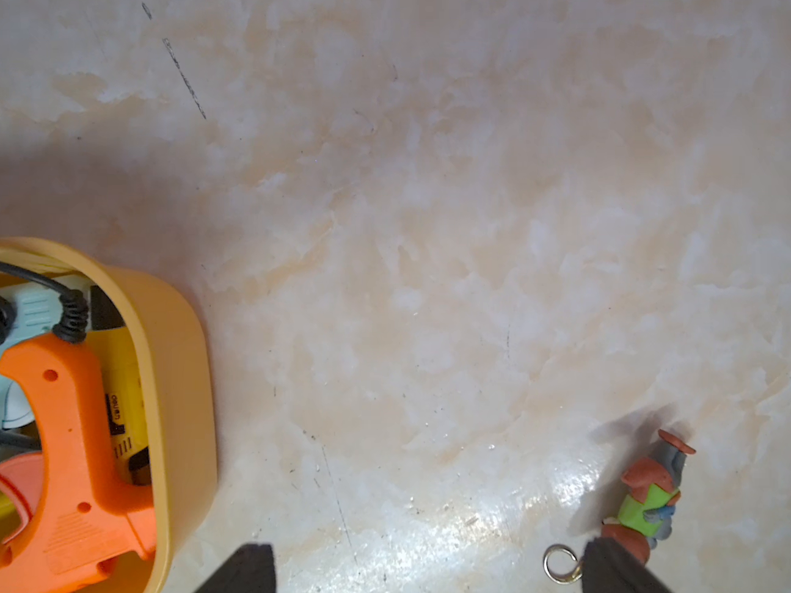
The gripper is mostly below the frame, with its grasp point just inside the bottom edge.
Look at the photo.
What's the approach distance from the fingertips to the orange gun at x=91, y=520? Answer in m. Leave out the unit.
0.067
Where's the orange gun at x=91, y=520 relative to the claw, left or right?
left
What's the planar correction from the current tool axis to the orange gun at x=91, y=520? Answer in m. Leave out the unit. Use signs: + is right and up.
(-0.149, -0.061)
